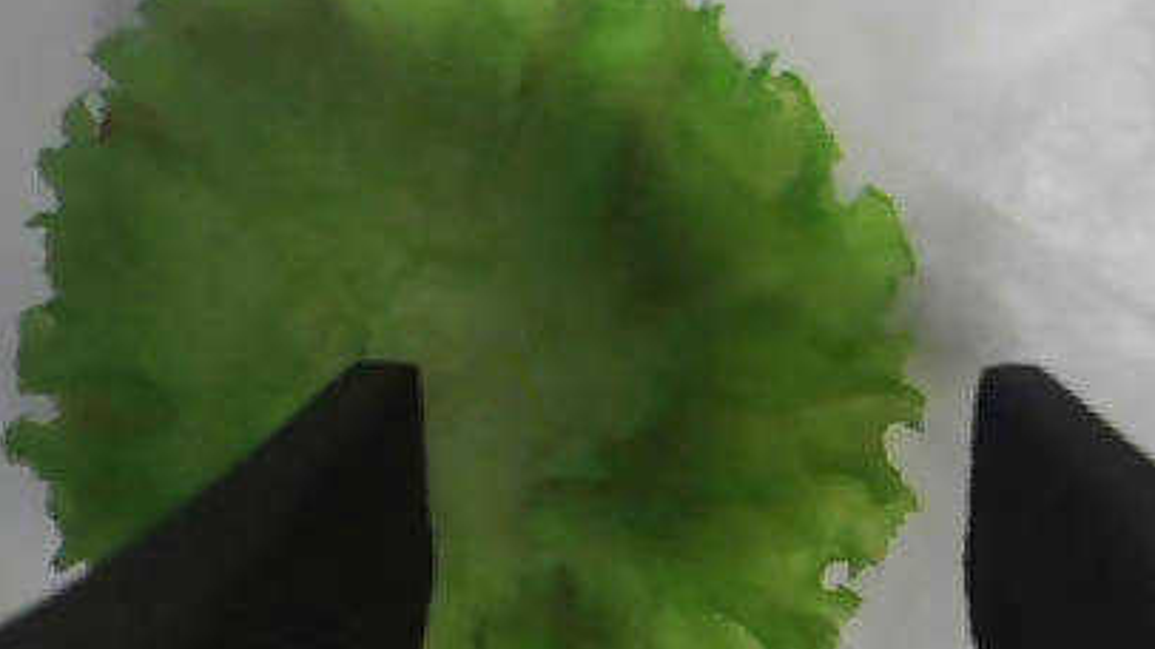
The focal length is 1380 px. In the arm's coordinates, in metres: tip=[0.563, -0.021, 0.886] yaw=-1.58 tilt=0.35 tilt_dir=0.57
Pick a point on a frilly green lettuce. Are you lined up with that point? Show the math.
Frilly green lettuce: pixel (396, 138)
Spot straight below the gripper: (779, 325)
Error right in the picture ≈ -0.048 m
Error up in the picture ≈ 0.022 m
Picture right, in the arm's axes = (cos(yaw), sin(yaw)) = (cos(-1.58), sin(-1.58)) = (-0.009, -1.000)
Picture up, in the arm's axes = (-sin(yaw), cos(yaw)) = (1.000, -0.009)
Move = error right · picture right + error up · picture up = -0.048 · (-0.009, -1.000) + 0.022 · (1.000, -0.009) = (0.022, 0.048) m
New position = tip + move = (0.563, -0.021) + (0.022, 0.048) = (0.585, 0.027) m
Length of the move = √(0.022² + 0.048²) = 0.053 m
Lined up (within 0.02 m)? 0.053 ≥ 0.02, so no
